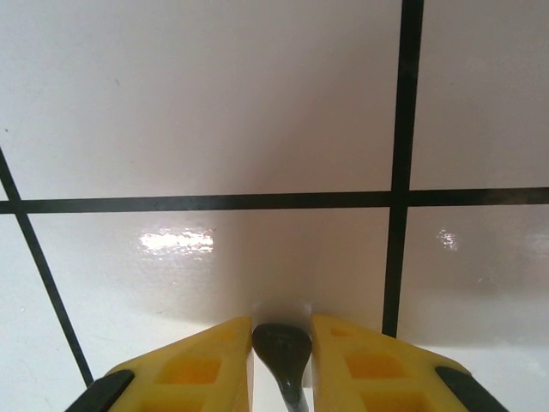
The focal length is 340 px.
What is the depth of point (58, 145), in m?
0.083
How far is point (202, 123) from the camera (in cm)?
7.6
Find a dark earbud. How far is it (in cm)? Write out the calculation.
Location: (283, 354)
Endpoints: (281, 323), (281, 395)
Span in the image = 395 - 323 = 72 px
Real span ≈ 2.1 cm
Distance = focal length * real span / span in the image = 340 * 2.1 / 72 = 9.9 cm
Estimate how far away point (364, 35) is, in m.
0.065
